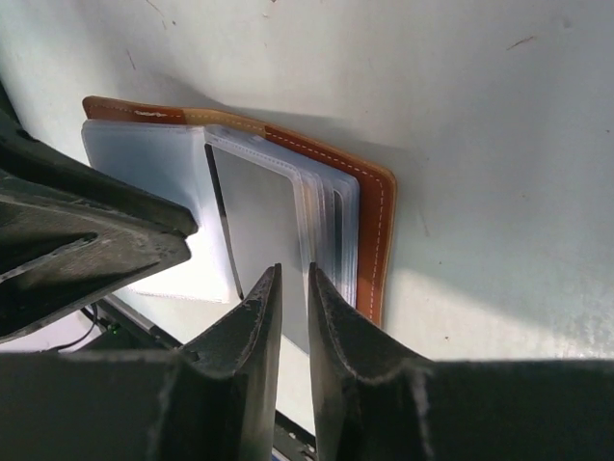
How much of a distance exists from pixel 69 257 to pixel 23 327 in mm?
31

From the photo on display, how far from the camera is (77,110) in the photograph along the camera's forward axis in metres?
0.28

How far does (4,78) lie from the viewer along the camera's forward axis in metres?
0.35

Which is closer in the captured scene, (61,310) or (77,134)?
(61,310)

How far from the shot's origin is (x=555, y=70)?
0.284 ft

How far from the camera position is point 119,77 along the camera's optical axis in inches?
8.44

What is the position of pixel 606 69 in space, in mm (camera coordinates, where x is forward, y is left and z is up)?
(81, -58, 31)

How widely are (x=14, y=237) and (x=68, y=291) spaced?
0.03 m

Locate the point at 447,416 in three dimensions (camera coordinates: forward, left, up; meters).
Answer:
(0.031, -0.010, -0.014)

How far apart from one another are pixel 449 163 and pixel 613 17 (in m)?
0.04

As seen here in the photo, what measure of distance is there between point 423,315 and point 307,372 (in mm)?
106

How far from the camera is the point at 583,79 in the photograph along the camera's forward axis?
8.4 centimetres

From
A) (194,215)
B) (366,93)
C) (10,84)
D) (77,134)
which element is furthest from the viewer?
(10,84)

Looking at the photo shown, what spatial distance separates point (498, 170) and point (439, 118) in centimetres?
2.0

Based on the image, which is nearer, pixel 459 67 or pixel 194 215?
pixel 459 67

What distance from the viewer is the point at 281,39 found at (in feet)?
0.43

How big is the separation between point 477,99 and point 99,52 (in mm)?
200

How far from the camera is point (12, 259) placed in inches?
6.12

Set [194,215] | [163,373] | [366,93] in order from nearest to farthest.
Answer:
1. [163,373]
2. [366,93]
3. [194,215]

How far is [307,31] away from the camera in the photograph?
0.12 meters

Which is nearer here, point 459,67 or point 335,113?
point 459,67

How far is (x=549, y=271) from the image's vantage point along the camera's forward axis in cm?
10.8

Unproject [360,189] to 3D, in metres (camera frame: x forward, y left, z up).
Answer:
(0.132, -0.017, 0.013)
